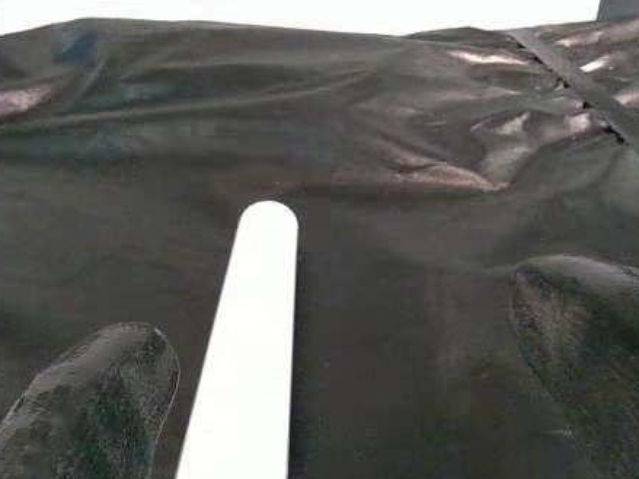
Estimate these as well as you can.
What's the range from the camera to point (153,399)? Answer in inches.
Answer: Approx. 3.5 in.
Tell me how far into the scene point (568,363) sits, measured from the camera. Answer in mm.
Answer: Approx. 87 mm.
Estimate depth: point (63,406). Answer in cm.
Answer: Approx. 6.6 cm.
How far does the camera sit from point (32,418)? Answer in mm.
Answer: Approx. 64 mm.
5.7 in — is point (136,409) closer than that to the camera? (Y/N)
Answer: Y.
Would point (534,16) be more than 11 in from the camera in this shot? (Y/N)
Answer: Y.
